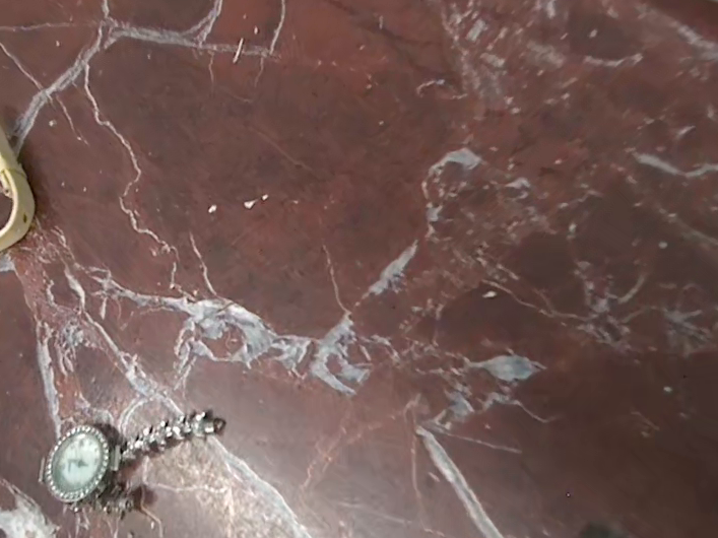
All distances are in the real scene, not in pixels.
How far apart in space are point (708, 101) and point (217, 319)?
0.17m

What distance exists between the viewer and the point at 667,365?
22.1 cm

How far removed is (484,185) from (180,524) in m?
0.15

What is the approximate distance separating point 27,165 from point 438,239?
18.0 centimetres

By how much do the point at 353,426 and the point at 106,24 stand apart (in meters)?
0.19

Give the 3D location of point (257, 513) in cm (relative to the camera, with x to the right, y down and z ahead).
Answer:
(-3.7, 7.6, 24.3)

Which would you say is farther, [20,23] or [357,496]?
[20,23]

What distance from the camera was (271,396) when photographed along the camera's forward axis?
246 mm

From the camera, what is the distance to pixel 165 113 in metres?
0.27

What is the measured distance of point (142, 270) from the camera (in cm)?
26.2

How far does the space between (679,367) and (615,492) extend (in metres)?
0.04

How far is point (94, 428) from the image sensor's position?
0.850 feet

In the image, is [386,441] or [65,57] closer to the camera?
[386,441]

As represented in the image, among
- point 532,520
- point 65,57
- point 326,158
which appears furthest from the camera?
point 65,57

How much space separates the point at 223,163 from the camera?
0.26 meters

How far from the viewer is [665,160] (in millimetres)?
226

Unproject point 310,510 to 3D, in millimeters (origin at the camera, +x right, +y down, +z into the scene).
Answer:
(-19, 72, 239)

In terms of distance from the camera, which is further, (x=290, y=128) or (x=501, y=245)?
(x=290, y=128)

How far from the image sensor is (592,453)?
0.732 feet

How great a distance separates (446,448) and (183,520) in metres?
0.10

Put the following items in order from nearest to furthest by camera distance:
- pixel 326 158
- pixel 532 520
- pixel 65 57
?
pixel 532 520, pixel 326 158, pixel 65 57

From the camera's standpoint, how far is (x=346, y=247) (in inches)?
9.65

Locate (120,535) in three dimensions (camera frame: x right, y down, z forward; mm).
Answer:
(-89, 90, 253)
